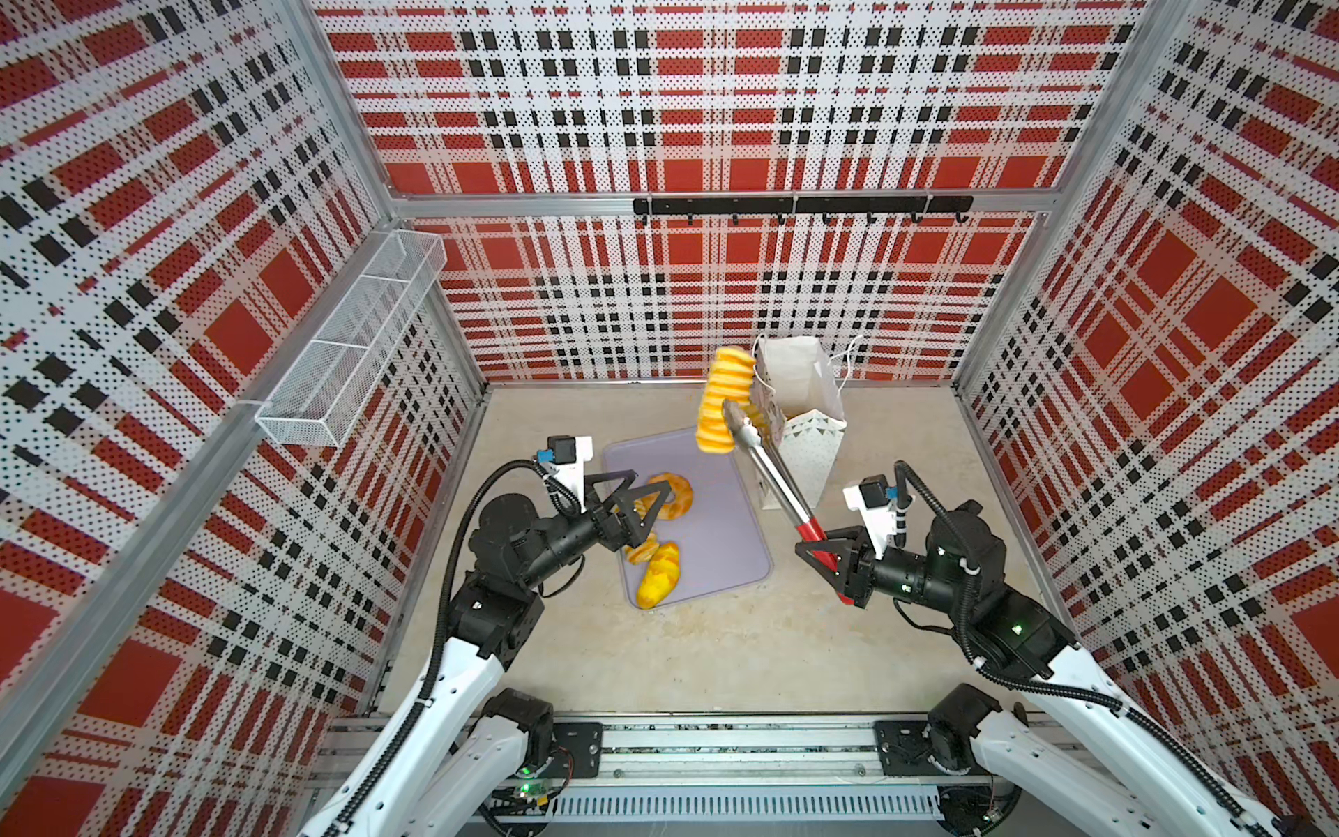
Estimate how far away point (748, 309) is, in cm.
114.3
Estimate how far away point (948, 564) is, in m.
0.53
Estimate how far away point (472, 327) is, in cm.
114.5
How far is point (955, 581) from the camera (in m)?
0.54
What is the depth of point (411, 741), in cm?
44.2
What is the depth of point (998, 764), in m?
0.61
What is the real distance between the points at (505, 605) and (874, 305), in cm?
95.4
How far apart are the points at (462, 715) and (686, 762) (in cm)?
39.3
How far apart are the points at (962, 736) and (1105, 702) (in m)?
0.22
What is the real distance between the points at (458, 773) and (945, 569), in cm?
56.5
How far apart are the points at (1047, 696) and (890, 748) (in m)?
0.34
